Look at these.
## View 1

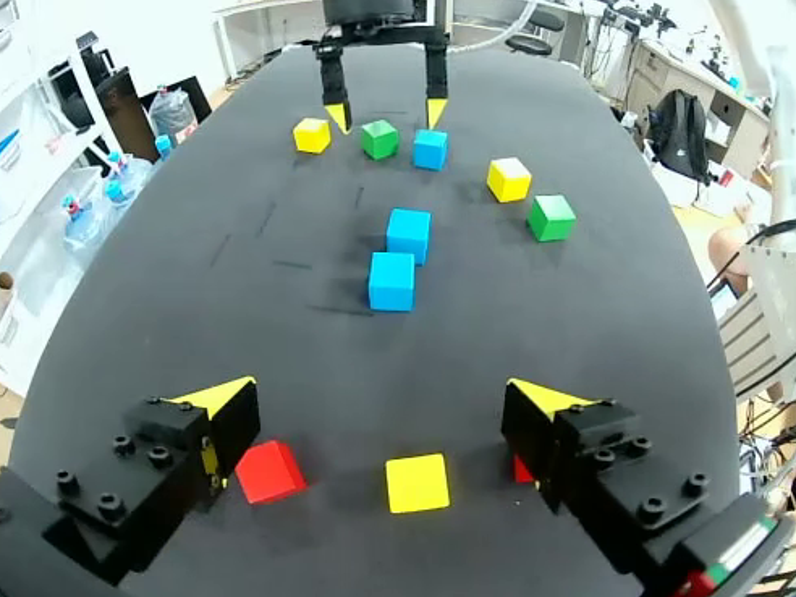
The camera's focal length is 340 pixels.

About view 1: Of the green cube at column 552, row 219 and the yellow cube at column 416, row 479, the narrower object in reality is the yellow cube.
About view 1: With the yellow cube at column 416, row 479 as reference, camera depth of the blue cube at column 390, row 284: farther.
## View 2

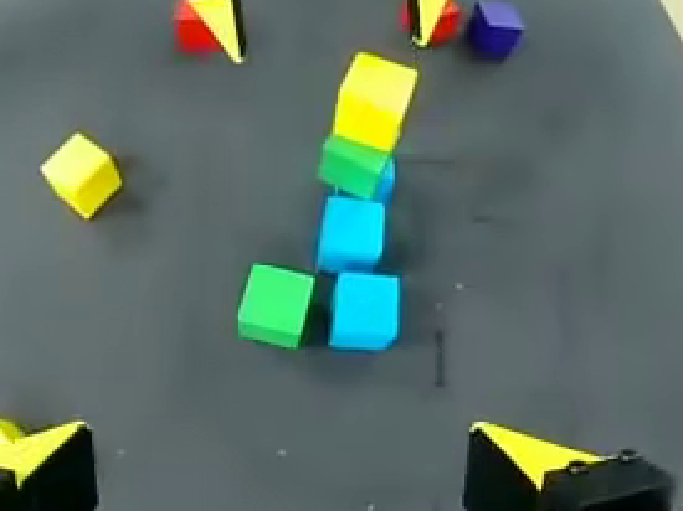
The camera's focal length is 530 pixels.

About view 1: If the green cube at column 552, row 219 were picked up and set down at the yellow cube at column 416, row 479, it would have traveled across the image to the left.
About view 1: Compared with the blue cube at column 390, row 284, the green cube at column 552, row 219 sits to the right in the photo.
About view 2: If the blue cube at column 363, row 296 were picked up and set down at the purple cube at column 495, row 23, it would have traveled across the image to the right.
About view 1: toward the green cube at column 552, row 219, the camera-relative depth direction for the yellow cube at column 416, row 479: farther
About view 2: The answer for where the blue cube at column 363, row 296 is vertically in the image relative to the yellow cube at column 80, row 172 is down.
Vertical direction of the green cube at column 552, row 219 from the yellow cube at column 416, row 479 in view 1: up
